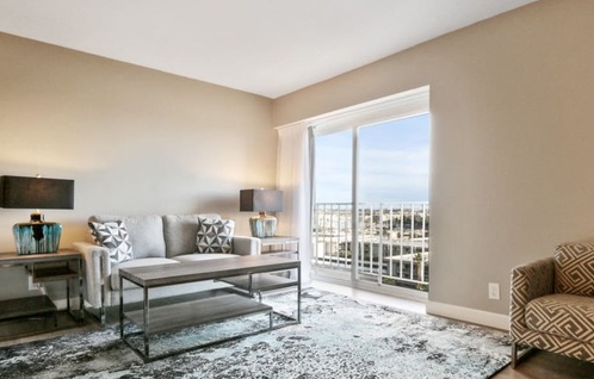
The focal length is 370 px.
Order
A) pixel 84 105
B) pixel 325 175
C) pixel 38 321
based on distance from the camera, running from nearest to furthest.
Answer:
pixel 38 321, pixel 84 105, pixel 325 175

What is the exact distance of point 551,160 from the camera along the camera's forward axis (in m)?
2.64

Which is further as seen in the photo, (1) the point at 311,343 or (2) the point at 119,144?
(2) the point at 119,144

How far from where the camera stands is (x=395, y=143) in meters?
4.29

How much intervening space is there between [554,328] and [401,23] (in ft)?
8.29

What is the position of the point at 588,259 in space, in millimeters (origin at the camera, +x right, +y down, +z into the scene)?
(1885, 451, 2283)

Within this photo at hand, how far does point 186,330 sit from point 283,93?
3.41 metres

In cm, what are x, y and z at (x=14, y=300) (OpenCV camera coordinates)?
(-250, 100, 345)

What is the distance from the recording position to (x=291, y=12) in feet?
9.96

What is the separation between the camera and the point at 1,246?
3486 mm

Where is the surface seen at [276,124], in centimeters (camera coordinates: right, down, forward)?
(-29, -92, 542)

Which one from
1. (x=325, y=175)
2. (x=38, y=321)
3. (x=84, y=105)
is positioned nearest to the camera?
(x=38, y=321)

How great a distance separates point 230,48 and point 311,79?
3.93 ft

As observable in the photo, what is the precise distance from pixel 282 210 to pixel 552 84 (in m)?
3.22

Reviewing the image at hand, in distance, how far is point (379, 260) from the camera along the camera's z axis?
4.39 metres

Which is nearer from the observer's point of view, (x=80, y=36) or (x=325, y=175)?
(x=80, y=36)

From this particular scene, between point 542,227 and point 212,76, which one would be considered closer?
point 542,227

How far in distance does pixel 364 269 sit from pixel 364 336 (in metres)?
1.93

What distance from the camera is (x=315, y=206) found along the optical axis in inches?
209

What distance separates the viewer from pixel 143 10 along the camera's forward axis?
3074 mm

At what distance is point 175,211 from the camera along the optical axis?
4536 mm

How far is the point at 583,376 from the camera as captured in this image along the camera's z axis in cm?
200

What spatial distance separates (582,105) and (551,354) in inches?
67.6
